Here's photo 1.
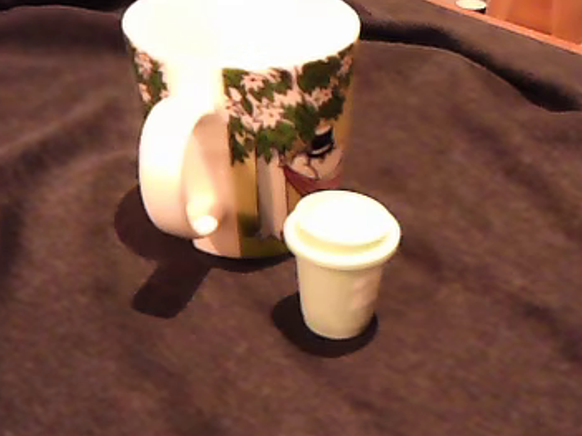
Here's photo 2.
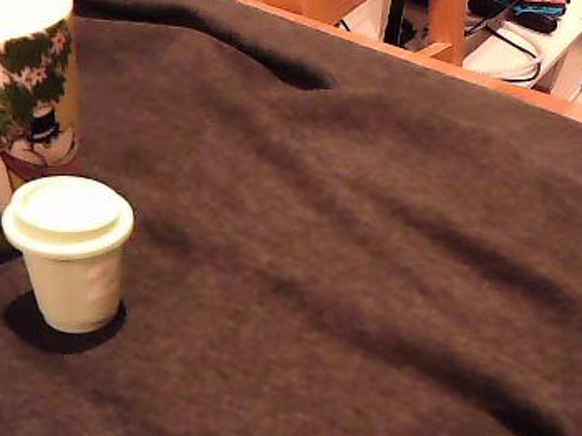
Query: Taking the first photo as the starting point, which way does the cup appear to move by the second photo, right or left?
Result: Left.
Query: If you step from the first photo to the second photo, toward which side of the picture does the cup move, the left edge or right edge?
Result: Left edge.
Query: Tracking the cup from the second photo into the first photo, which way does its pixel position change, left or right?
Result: Right.
